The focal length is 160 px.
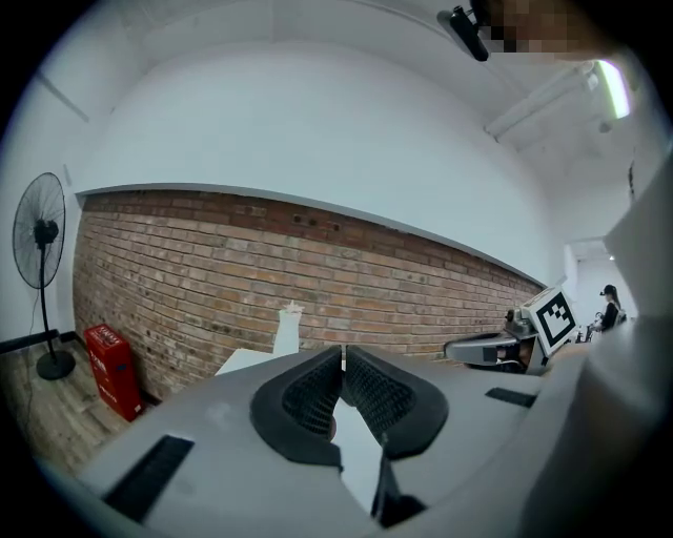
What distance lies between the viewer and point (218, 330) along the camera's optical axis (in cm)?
63.3

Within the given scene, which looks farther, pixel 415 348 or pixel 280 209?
pixel 415 348

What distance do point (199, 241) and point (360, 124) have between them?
3.321ft

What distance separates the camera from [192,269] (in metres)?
0.621

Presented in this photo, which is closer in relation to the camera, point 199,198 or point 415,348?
point 199,198

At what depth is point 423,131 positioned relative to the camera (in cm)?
74.2

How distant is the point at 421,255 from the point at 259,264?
0.858 meters

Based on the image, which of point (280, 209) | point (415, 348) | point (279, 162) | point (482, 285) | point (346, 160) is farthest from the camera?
point (482, 285)

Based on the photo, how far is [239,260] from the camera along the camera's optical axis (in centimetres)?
67.2

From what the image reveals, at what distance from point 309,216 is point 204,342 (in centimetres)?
82.8

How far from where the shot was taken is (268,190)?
0.576m

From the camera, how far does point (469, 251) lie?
840mm

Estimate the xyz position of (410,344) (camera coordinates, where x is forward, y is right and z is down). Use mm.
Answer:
(822, 408, 442)

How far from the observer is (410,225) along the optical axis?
69.0 cm

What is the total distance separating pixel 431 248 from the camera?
0.872 meters

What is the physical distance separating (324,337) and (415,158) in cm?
105.7

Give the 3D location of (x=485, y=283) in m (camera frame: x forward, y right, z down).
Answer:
(0.972, 1.121, 0.120)

